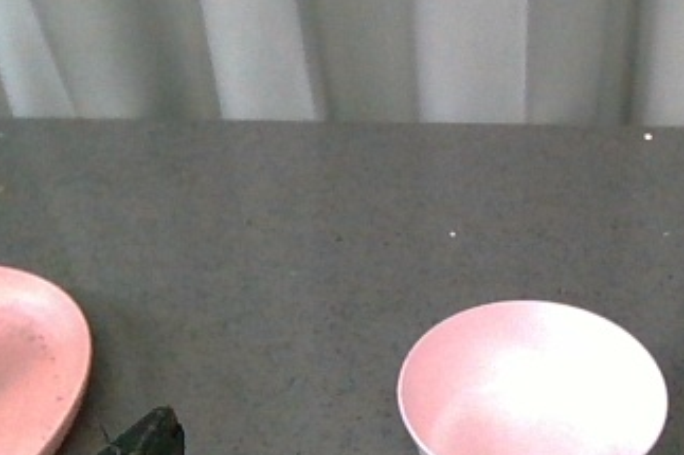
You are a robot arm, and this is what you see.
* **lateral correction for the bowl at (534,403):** Right
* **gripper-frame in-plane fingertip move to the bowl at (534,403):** Right: 2.8 cm, down: 22.1 cm
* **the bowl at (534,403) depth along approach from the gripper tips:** 26.1 cm
